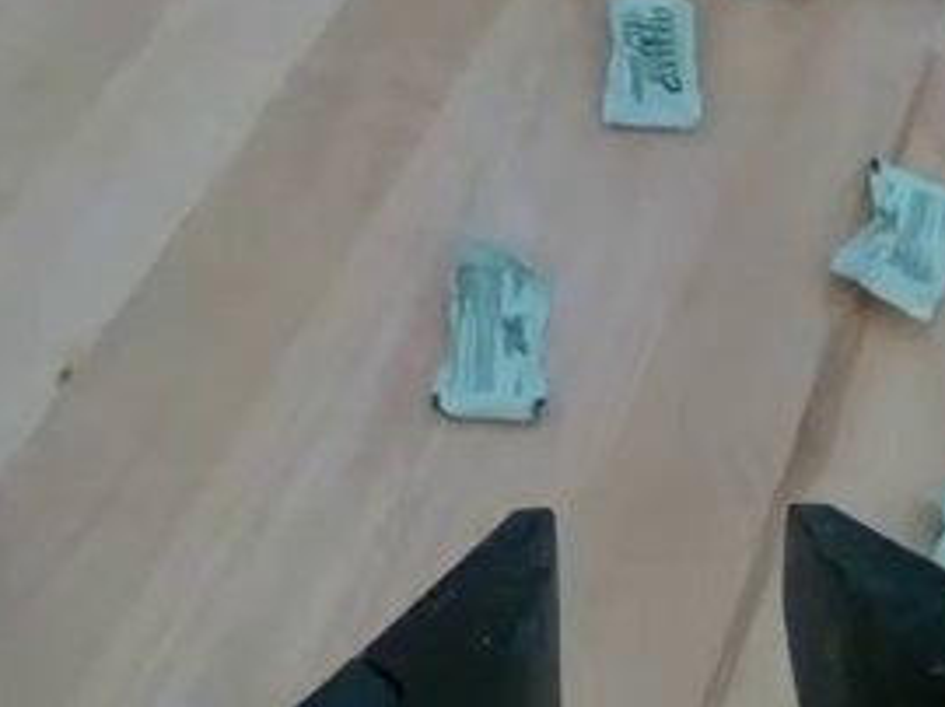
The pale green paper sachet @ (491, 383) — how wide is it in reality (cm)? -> 2.7 cm
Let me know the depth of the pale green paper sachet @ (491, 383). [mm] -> 314 mm
